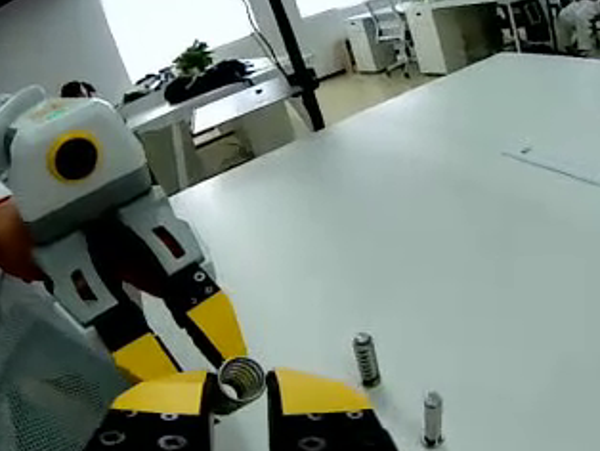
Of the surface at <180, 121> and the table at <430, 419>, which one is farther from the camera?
surface at <180, 121>
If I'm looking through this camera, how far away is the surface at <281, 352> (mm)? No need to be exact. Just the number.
378
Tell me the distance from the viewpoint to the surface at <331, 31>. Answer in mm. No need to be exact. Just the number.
4863
